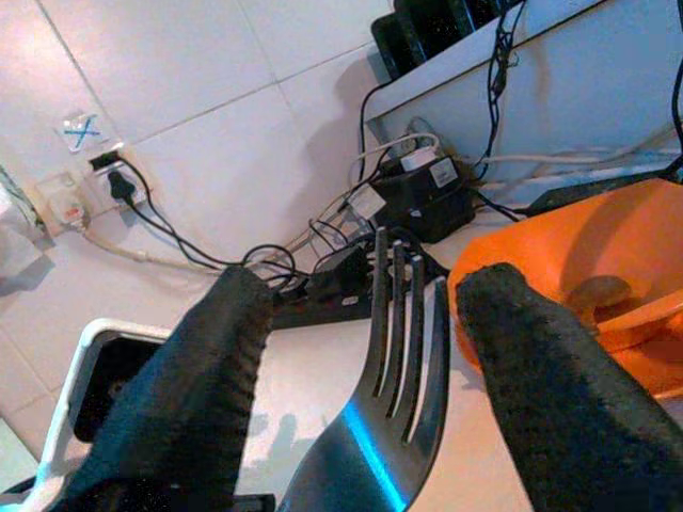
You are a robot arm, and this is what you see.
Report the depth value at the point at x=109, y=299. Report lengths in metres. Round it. Approx. 0.67 m.
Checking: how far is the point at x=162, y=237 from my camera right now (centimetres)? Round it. Approx. 70 cm.
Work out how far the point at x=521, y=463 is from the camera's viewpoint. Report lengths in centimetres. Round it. Approx. 7 cm.
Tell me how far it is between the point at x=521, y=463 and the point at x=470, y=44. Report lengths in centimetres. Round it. Approx. 57 cm.
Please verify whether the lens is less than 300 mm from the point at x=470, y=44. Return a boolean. False
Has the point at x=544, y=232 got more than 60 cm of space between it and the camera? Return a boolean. False
